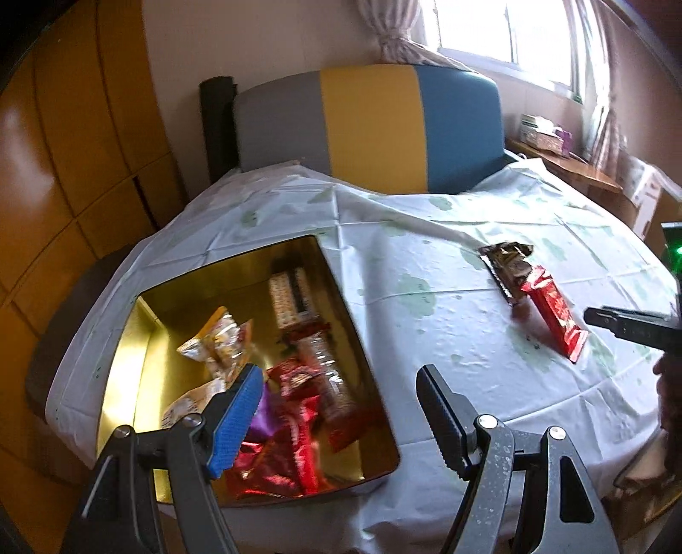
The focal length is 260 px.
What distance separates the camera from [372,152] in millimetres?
880

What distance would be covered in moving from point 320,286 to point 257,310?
3.29 inches

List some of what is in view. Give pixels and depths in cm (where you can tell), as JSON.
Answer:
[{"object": "gold-lined box", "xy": [127, 362], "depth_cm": 23.9}, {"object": "dark packet", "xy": [504, 264], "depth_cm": 29.2}, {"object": "red packet", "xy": [554, 320], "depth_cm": 21.9}, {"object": "wooden shelf", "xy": [575, 170]}]

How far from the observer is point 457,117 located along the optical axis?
2.514 ft

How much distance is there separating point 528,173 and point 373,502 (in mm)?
1048

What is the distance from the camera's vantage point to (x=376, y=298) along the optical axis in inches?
11.96

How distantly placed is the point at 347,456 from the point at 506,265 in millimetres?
291

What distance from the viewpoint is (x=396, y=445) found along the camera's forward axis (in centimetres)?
14.0

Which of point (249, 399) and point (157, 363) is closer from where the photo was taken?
point (249, 399)

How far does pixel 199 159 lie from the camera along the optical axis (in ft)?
3.737

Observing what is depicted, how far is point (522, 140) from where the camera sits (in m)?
0.926

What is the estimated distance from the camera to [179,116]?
3.094 feet

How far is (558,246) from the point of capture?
34.7 cm

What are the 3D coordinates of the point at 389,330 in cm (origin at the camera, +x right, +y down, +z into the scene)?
(5.2, 3.5, 26.6)

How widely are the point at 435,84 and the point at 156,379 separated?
3.879 feet

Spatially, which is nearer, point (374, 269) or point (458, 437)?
point (458, 437)

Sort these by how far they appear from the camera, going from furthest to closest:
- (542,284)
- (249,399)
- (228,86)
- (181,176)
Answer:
1. (181,176)
2. (228,86)
3. (542,284)
4. (249,399)

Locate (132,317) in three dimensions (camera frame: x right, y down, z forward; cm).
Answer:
(-27.7, 2.7, 27.1)
